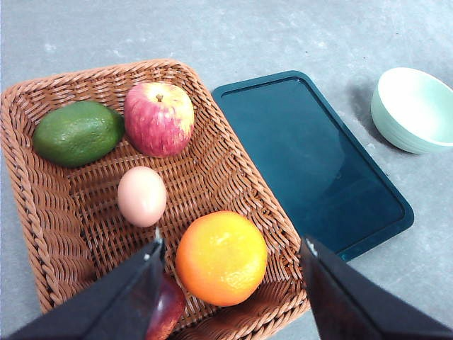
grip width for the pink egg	1.7 inches
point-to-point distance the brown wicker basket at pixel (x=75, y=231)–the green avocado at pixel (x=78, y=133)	3.5 inches
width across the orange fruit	2.9 inches
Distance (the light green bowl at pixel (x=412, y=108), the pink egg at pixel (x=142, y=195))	17.6 inches
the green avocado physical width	2.2 inches
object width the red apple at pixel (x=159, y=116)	2.6 inches
